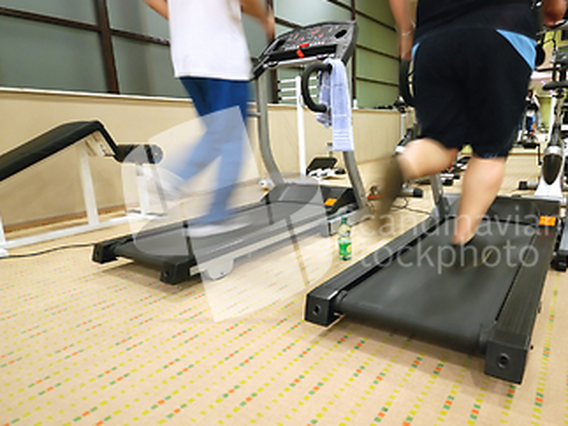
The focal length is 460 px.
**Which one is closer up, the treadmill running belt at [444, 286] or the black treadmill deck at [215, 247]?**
The treadmill running belt

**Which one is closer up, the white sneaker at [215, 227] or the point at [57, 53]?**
The white sneaker at [215, 227]

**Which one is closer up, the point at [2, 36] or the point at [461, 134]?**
The point at [461, 134]

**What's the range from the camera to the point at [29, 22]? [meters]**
3.0 metres

